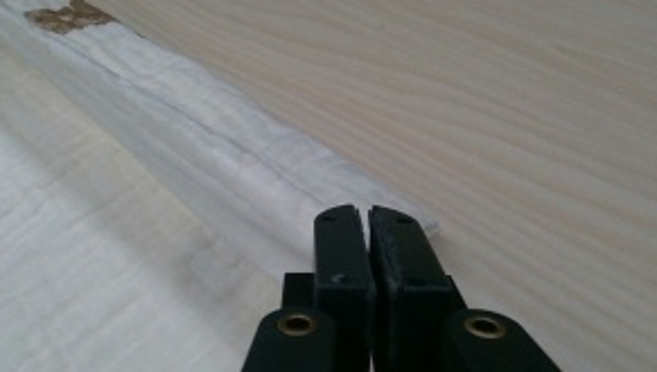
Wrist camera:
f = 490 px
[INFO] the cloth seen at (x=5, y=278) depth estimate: 17.2 cm.
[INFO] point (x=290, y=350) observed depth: 6.4 cm.
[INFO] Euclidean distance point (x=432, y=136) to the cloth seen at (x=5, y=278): 17.5 cm.
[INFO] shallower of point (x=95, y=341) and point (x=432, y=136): Point (x=95, y=341).
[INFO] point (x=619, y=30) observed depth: 25.9 cm.
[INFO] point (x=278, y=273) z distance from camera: 16.7 cm.
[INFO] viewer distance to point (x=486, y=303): 16.1 cm.
